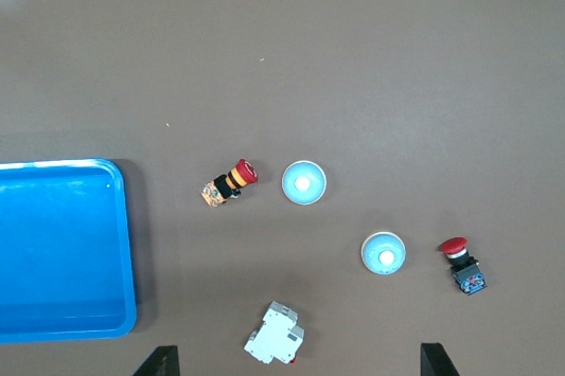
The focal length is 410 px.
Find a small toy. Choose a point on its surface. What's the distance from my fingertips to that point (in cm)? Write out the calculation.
Where the fingertips would meet: at (299, 352), depth ≈ 16.4 cm
Small toy: at (224, 188), depth ≈ 57.7 cm
Forward = object depth - fingertip depth = 57.7 - 16.4 = 41.3 cm
Right of the fingertips ≈ -13.3 cm
Down from the fingertips ≈ -8.1 cm
Straight-line distance = √(forward² + right² + down²) = √(41.3² + (-13.3)² + (-8.1)²) = 44.1 cm
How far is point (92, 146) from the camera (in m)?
0.601
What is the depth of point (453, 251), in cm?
57.7
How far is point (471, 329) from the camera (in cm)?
61.8
